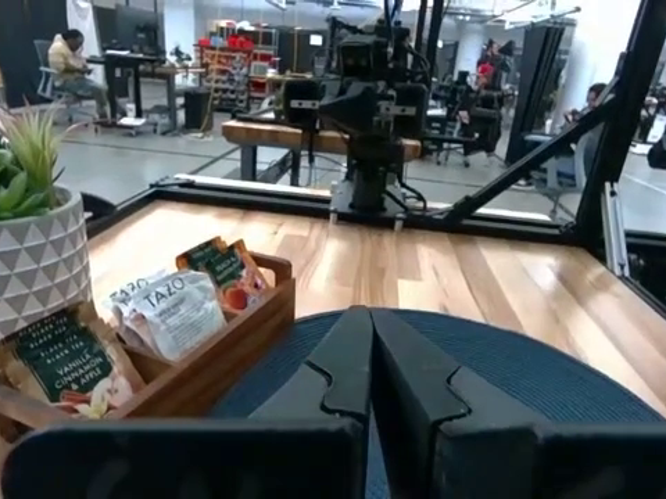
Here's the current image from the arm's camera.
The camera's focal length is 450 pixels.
viewer distance to the spot at pixel (629, 420) (mm) ... 328
greater camera distance (the spot at pixel (318, 82), the spot at pixel (496, 358)) ... spot at pixel (318, 82)
distance from the spot at pixel (496, 358) to the spot at pixel (318, 82) (mm) ... 415
the spot at pixel (629, 327) depth (from camera) (mm) ... 453
the spot at pixel (168, 112)/the spot at pixel (104, 395) closer to camera ... spot at pixel (104, 395)
the spot at pixel (419, 298) distance from lens (mm) ... 477
the spot at pixel (629, 420) to the spot at pixel (629, 327) dist (mm) ... 157
the spot at pixel (168, 112) to the spot at pixel (104, 395) straight line (mm) ... 4400
